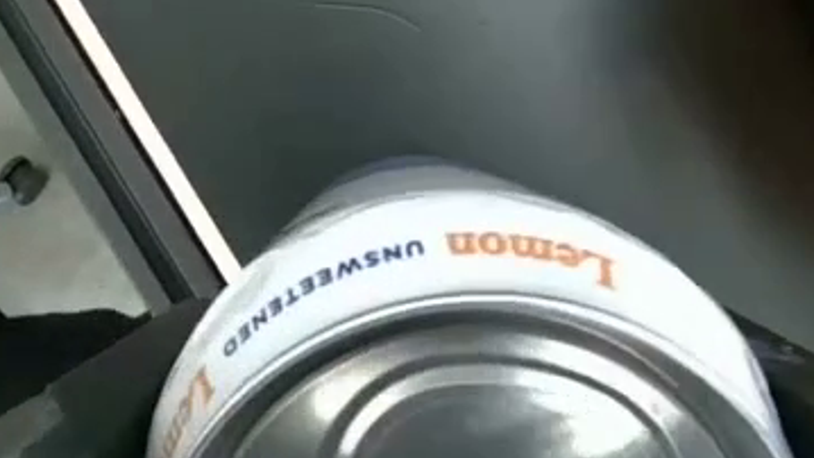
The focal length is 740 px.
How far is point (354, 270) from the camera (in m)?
0.069
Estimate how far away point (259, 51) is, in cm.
17.7
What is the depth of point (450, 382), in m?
0.066
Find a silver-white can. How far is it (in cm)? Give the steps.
Position in the image: (472, 420)
Edges: (164, 387), (767, 387)
Size in pixels = 767 − 164 = 603 px
Actual size ≈ 5.8 cm
Depth = focal length × actual size / size in pixels = 740 × 5.8 / 603 = 7.1 cm
